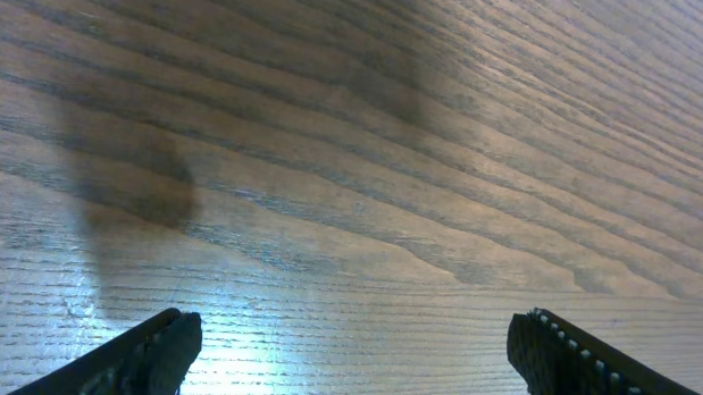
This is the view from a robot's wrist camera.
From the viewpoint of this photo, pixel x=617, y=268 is 21.1 centimeters away.
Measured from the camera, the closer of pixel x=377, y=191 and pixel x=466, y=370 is pixel x=377, y=191.
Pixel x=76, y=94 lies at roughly 10.6 centimeters from the camera.
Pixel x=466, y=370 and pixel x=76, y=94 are 19.2 centimeters apart.
